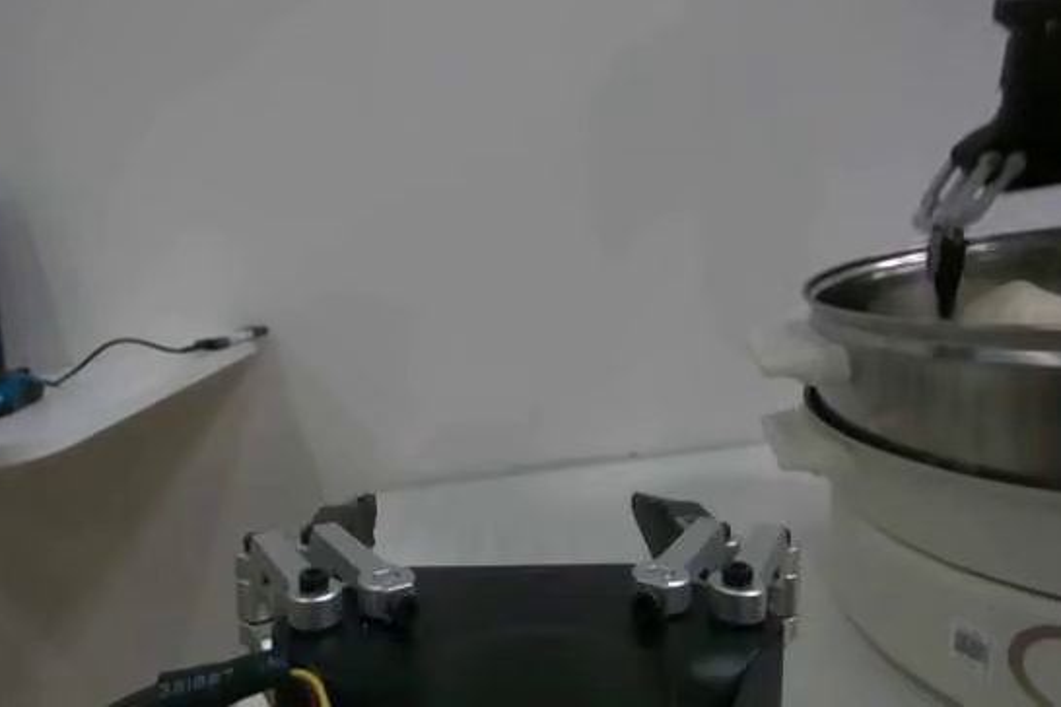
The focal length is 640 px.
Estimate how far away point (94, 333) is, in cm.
76.8
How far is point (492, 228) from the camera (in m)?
0.689
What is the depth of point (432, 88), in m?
0.663
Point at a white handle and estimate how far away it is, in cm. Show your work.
Pixel: (791, 352)
Opposite edges: (751, 341), (848, 362)
Apparent size = √((848 − 751)² + (362 − 341)²) = 99 px
Physical size ≈ 5.8 cm
Distance from the camera = focal length × physical size / apparent size = 640 × 5.8 / 99 = 37.5 cm
